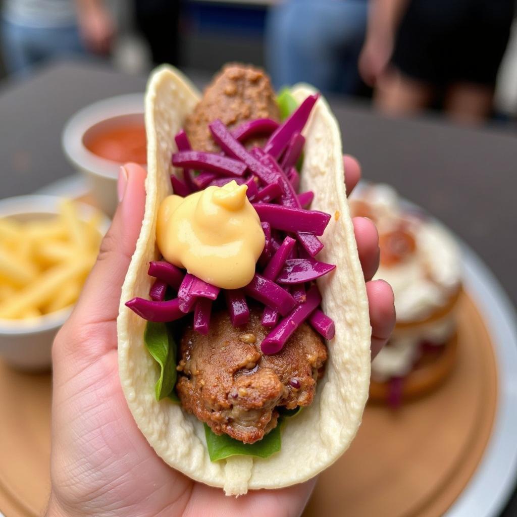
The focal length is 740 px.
the taco aperture needed (centimeters): 8.8
true width of the browned meat chunk at column 246, row 375 (centimeters): 5.2
the flour tortilla at column 338, row 302 width estimate (centimeters): 9.2
estimated width of the french fry at column 73, row 224 (centimeters): 0.9
the taco maximum length (centimeters): 15.5
further back: the white ceramic bowl at column 90, row 160 or the browned meat chunk at column 246, row 375: white ceramic bowl
the french fry at column 73, row 224 ↔ the white ceramic bowl at column 90, row 160 distance (centimeters): 5.9
